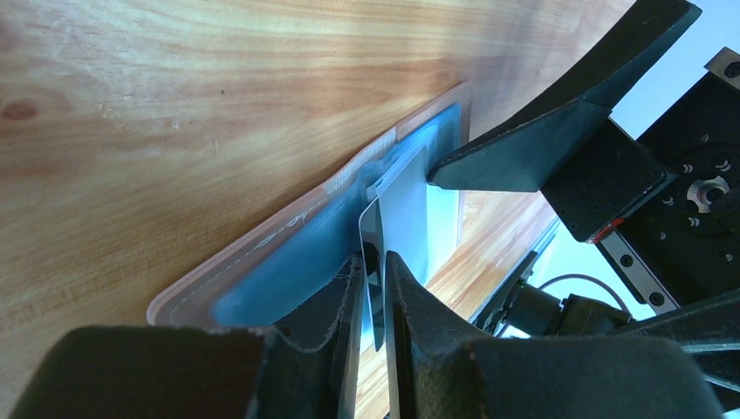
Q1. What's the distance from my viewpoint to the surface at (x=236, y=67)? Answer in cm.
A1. Around 8.6 centimeters.

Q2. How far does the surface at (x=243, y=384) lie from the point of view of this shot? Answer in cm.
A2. Around 3.0 centimeters.

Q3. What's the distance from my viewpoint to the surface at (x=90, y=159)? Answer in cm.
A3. Around 7.0 centimeters.

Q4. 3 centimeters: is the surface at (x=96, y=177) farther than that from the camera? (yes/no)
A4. Yes.

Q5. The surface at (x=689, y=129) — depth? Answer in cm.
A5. Around 16.0 centimeters.

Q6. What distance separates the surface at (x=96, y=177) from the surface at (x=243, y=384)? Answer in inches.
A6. Around 2.5 inches.

